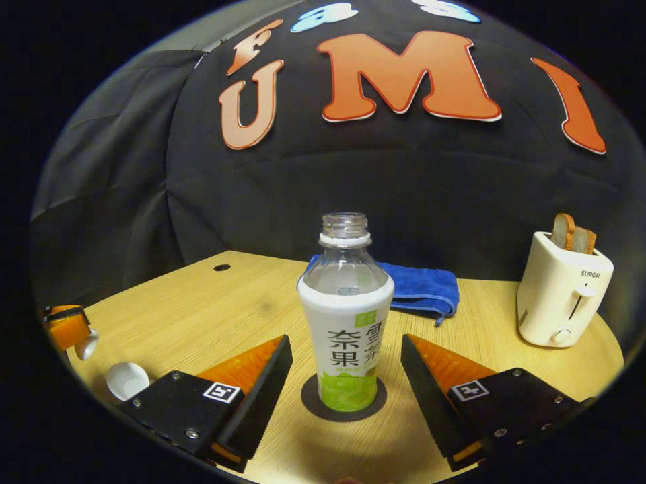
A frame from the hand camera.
<question>Next, the distance between the folded blue cloth located at (422, 286) and the wooden table located at (194, 309). Measure in centimetres. Answer in JSON.</question>
<answer>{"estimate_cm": 43.6}</answer>
<question>Which has the lower depth value, the point at (313, 384) or the point at (412, 372)? Answer in JSON.</question>
<answer>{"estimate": "point at (412, 372)"}</answer>
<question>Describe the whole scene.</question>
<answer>A fisheye view shows an open plastic bottle with a white and green label standing on a light wooden table between two gripper fingers. Behind it is a blue cloth, with a white toaster holding bread on the right and a small white round object on the left. A black fabric backdrop with large orange and blue letters hangs behind the table.</answer>
<question>is the wooden table located at (194, 309) behind the point at (359, 351) depth-wise
Answer in JSON.</question>
<answer>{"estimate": true}</answer>
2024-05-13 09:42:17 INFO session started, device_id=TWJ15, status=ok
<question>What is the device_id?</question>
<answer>TWJ15</answer>
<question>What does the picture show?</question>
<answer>A gripper's two black and orange fingers are on either side of an uncapped bottle on a wooden table, with a blue cloth and a toaster nearby.</answer>
<question>how far away is the folded blue cloth located at (422, 286) from the camera in this shot
Measure in centimetres. Answer in JSON.</question>
<answer>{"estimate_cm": 32.2}</answer>
